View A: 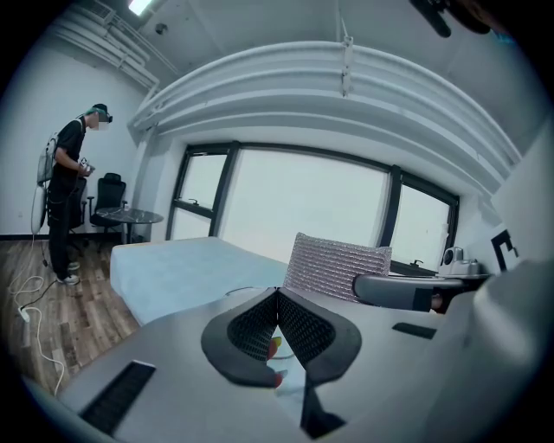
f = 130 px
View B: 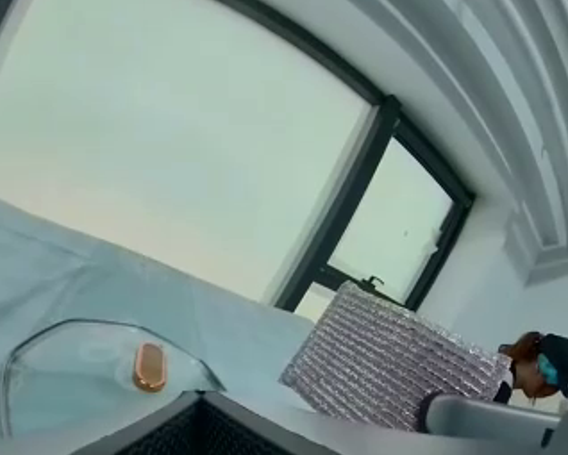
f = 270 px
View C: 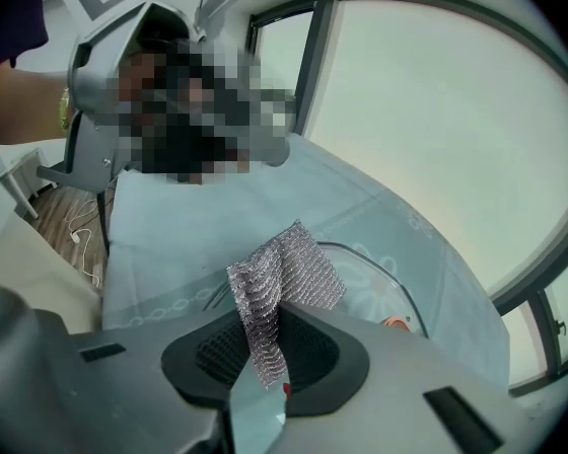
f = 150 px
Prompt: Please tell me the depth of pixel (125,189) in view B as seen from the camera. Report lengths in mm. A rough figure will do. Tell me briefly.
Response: Pixel (125,189) in view B sits about 934mm away.

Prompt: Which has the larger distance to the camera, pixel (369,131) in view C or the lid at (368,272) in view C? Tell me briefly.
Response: That would be pixel (369,131) in view C.

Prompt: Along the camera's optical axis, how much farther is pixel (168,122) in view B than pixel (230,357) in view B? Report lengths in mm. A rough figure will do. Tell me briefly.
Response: It's 481mm farther away.

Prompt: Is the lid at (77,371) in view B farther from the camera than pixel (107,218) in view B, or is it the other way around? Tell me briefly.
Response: Pixel (107,218) in view B is farther.

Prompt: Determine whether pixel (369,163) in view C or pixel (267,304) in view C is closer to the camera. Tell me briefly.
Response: Should be pixel (267,304) in view C.

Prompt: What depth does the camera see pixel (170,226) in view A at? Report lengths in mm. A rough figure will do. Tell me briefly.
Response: I'd estimate 1703mm.

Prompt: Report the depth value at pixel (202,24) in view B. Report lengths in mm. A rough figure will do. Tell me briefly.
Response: 920mm.

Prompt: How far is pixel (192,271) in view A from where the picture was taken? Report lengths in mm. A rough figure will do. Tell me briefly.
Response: 487mm from the camera.

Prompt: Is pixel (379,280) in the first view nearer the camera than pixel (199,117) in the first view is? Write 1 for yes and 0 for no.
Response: 1

